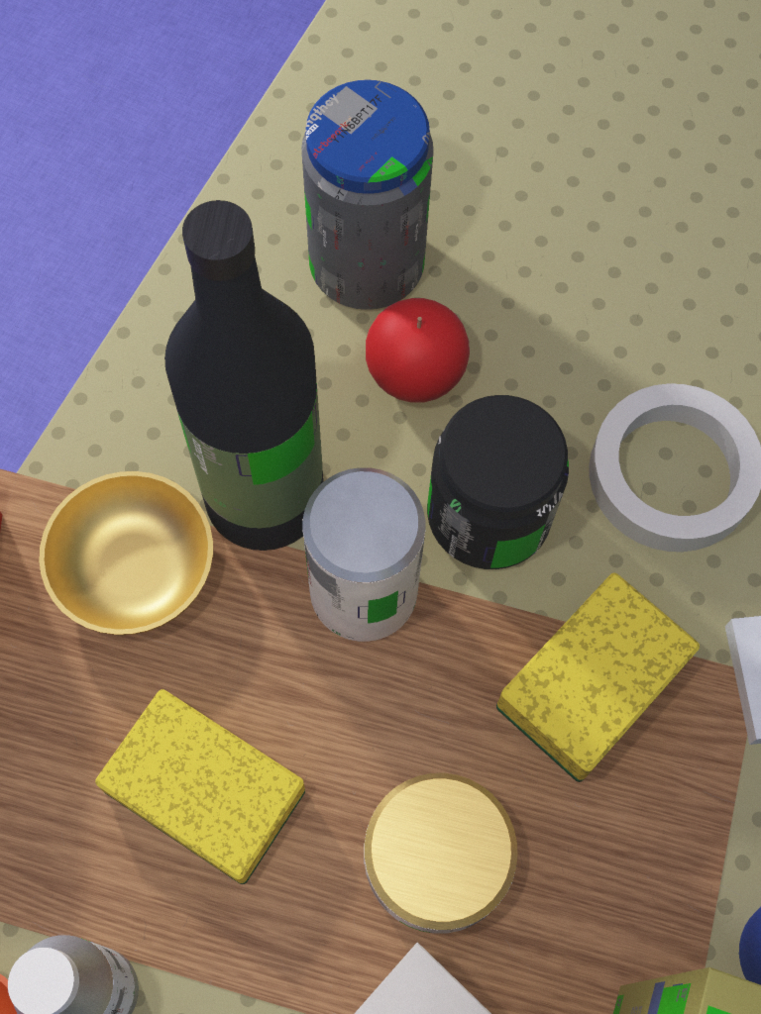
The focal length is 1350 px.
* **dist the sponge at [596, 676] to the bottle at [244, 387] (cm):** 27.6
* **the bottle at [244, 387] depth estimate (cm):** 65.4
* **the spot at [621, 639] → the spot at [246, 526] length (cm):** 23.1
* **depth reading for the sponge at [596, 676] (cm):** 77.9
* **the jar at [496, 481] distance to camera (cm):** 75.7
